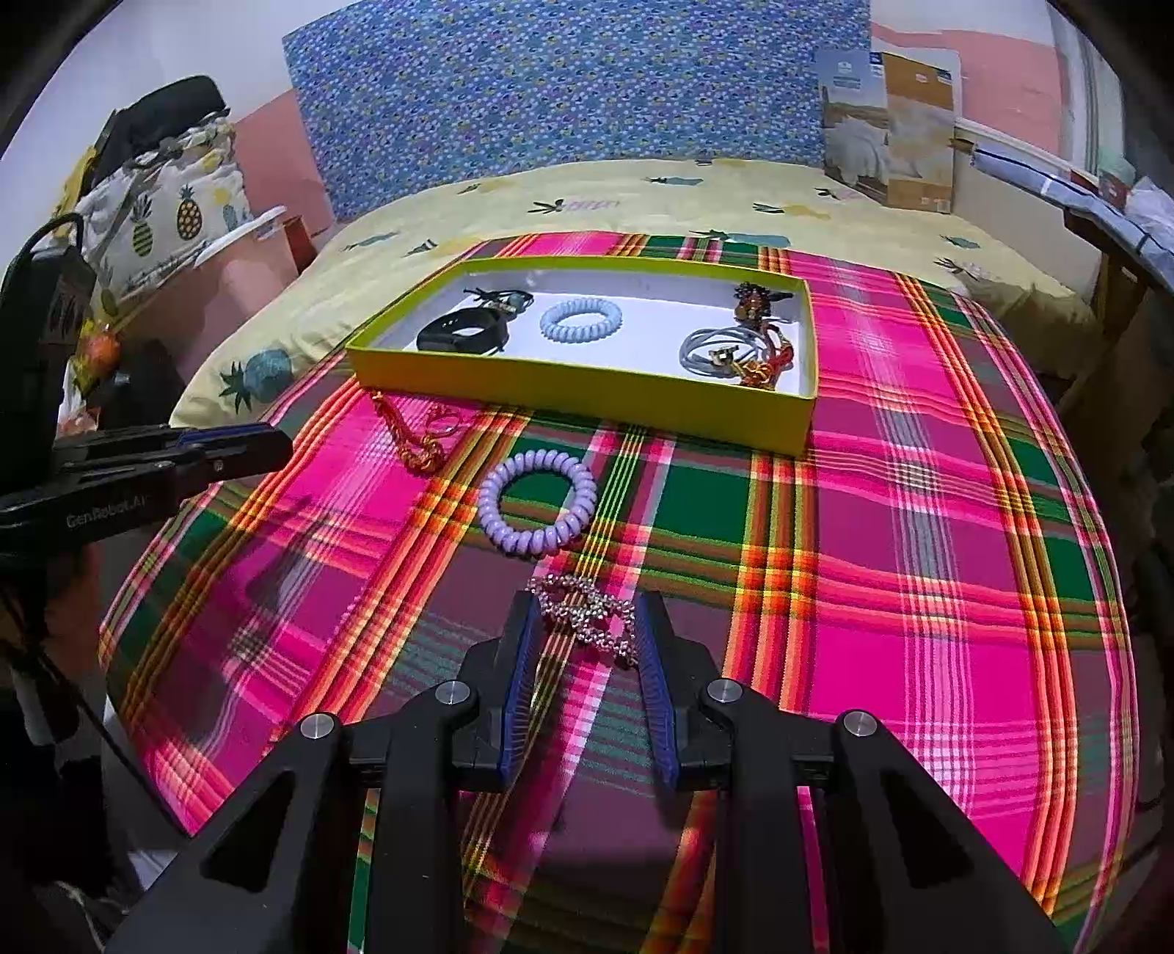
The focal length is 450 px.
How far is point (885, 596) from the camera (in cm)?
14.3
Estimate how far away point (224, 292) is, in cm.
71.4
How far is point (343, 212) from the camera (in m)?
1.186
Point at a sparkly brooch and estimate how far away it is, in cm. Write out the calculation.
Position in the image: (569, 597)
Opposite edges: (574, 637), (599, 591)
Size in pixels = sqrt((599 - 574)^2 + (637 - 591)^2) = 52 px
True size: about 1.9 cm
Distance from the camera = focal length * true size / size in pixels = 450 * 1.9 / 52 = 16.4 cm
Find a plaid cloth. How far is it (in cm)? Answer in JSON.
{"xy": [923, 571], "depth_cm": 14.7}
